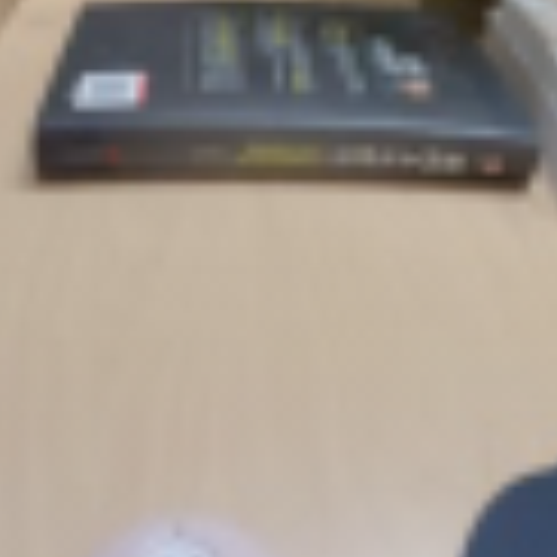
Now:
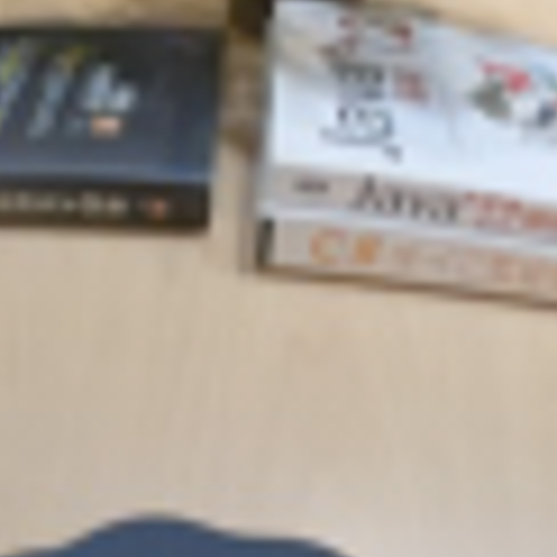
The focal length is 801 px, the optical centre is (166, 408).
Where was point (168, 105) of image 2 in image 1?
[461, 74]
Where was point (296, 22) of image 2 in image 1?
[533, 9]
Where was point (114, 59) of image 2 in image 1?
[381, 32]
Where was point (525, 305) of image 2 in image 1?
out of view
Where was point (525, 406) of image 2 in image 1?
out of view
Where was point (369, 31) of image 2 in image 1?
out of view
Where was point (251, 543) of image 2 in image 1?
out of view
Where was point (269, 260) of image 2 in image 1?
out of view
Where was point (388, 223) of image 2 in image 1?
out of view
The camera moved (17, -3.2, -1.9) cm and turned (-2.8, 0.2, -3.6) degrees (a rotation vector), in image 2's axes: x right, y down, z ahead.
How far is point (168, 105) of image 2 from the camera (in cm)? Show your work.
Same point in image 1: (461, 74)
Lens distortion: too large to triangulate
Depth: about 40.3 cm
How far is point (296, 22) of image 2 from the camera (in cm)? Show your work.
Same point in image 1: (533, 9)
Lens distortion: too large to triangulate
Depth: about 42.7 cm
